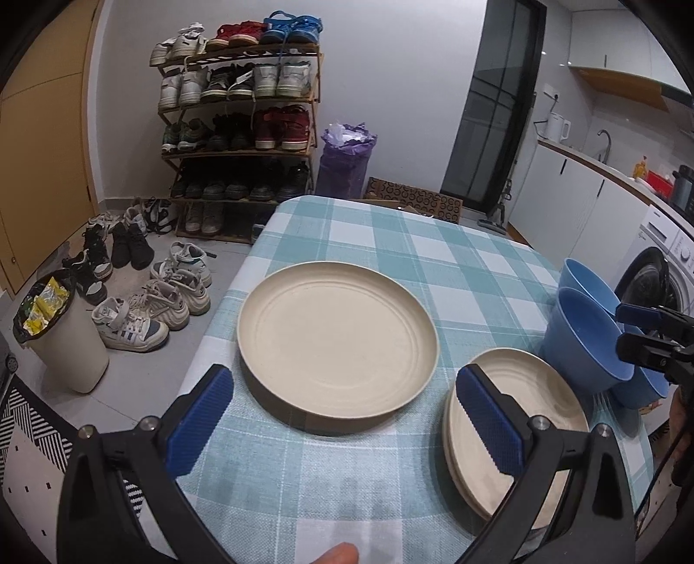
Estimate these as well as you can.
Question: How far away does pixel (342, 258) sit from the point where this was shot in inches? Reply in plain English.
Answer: It's roughly 15.3 in from the lens.

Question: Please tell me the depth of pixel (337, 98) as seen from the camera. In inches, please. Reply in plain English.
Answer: Roughly 37.2 in.

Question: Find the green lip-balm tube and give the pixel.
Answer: I don't see any green lip-balm tube in this image.

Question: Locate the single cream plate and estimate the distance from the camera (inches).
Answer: (336, 341), 10.5 in

